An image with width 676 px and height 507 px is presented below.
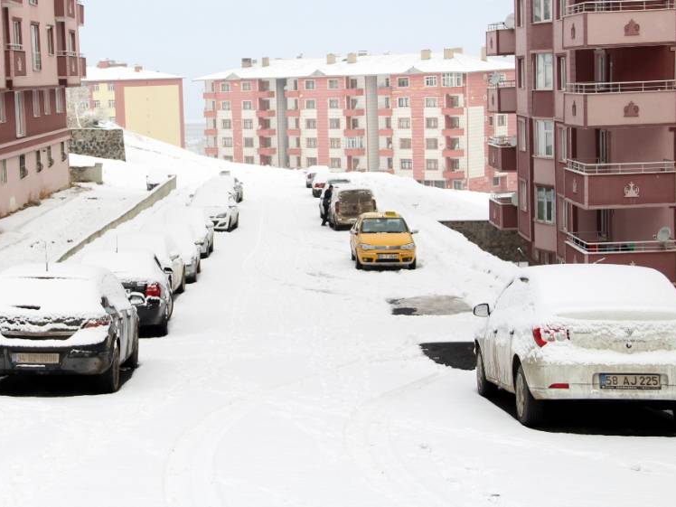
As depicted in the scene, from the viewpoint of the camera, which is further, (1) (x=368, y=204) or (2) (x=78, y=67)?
(2) (x=78, y=67)

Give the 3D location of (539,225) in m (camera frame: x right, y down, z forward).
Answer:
(6.75, -0.94, 40.63)

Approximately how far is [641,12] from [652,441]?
80.7ft

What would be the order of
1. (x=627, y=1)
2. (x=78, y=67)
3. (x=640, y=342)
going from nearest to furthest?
1. (x=640, y=342)
2. (x=627, y=1)
3. (x=78, y=67)

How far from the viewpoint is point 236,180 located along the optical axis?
5953 centimetres

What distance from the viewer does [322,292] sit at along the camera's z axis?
2625cm

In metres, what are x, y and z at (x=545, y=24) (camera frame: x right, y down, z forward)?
(6.62, -7.30, 38.82)

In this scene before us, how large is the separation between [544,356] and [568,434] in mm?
703

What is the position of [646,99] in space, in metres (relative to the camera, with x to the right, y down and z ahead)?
(8.37, -4.17, 33.00)

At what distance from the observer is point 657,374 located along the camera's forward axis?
1021 cm

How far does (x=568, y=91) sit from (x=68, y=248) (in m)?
15.2

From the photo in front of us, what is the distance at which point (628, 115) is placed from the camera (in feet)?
109

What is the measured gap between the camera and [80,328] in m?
12.8

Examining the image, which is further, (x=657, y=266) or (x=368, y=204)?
(x=368, y=204)

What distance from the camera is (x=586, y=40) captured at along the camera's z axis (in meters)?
32.9

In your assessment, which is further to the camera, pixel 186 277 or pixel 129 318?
pixel 186 277

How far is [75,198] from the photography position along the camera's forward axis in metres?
52.5

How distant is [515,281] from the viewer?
39.5 feet

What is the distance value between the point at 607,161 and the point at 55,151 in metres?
28.1

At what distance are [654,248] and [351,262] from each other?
326 inches

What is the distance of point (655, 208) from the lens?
3444 centimetres

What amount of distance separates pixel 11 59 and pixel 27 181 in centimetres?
615

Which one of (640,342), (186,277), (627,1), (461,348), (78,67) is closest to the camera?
(640,342)
